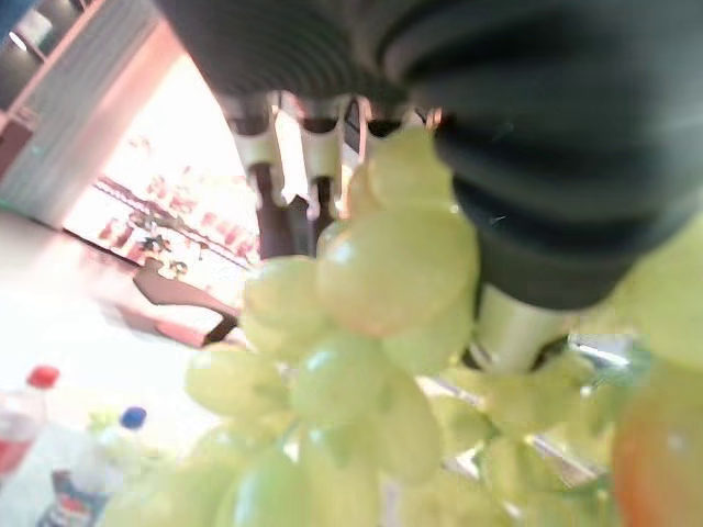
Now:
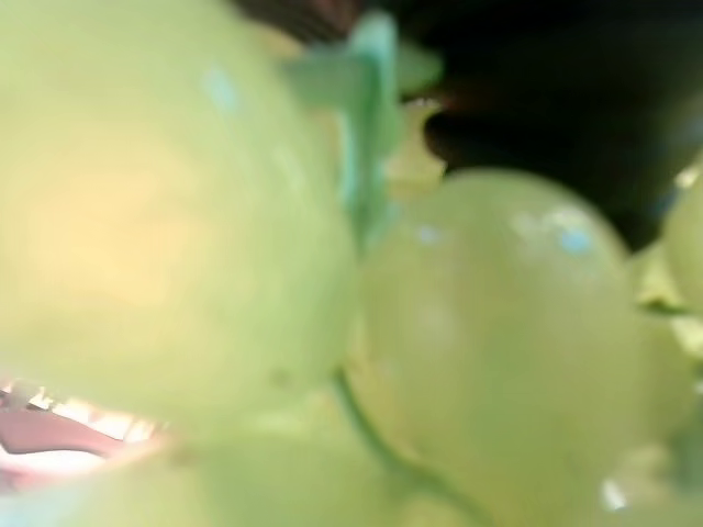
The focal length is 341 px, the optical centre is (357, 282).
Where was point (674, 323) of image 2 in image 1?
out of view
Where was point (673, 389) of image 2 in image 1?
out of view
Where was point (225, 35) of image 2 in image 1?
out of view
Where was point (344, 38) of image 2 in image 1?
out of view
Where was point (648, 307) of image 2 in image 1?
out of view
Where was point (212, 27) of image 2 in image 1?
out of view
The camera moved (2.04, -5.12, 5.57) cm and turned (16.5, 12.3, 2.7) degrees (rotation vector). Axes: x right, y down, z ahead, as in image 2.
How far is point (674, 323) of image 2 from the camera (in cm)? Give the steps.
Match in image 1: out of view, so can't triangulate
Depth by eye ≈ 4.8 cm
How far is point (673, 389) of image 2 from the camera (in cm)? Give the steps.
Match in image 1: out of view, so can't triangulate
Depth by eye ≈ 4.5 cm
